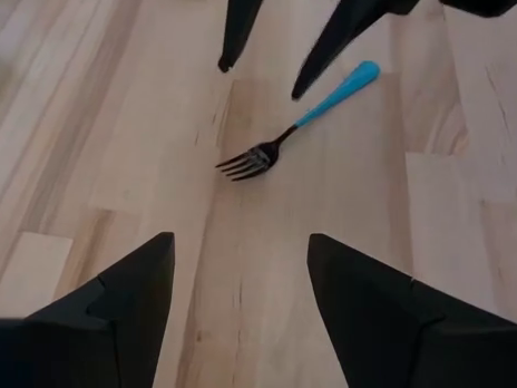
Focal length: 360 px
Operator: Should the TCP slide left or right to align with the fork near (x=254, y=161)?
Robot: right
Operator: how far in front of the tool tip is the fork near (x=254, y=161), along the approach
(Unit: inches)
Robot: 6.7 in
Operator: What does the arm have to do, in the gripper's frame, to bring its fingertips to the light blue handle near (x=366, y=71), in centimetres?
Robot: 11.9 cm right, 4.6 cm up and 22.6 cm forward
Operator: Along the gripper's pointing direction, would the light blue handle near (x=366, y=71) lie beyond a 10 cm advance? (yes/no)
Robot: yes
